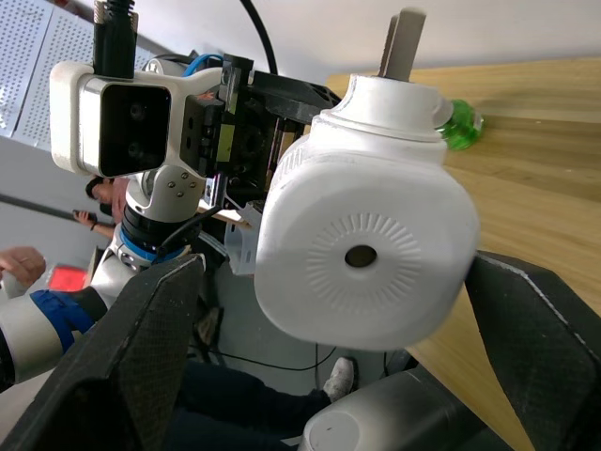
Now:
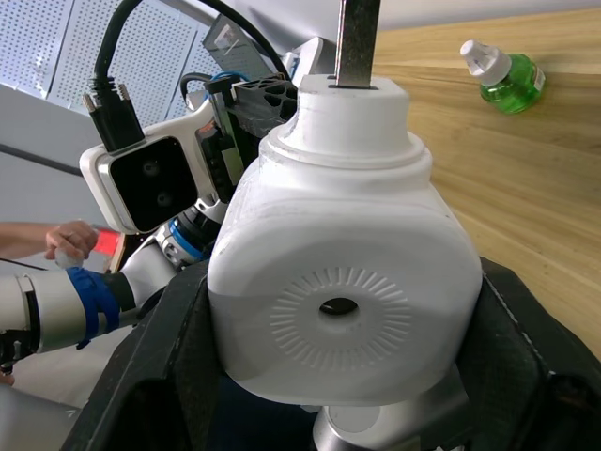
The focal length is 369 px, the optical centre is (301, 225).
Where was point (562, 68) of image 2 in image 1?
[496, 112]
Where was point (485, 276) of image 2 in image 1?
on the gripper
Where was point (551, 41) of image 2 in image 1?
[486, 89]
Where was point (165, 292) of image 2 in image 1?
on the gripper
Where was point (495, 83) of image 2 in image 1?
[440, 125]
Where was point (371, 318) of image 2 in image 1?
moved
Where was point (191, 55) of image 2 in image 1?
hidden
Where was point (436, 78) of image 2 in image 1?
hidden
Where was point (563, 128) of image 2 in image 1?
[501, 163]
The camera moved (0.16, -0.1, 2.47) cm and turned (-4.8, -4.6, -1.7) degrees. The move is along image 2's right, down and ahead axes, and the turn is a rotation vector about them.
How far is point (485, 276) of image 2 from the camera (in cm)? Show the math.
Same point in image 1: it moves with the camera, so can't triangulate
Depth by eye ~ 7.6 cm
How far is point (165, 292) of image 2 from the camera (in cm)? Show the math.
Same point in image 1: it moves with the camera, so can't triangulate
Depth by eye ~ 7.8 cm
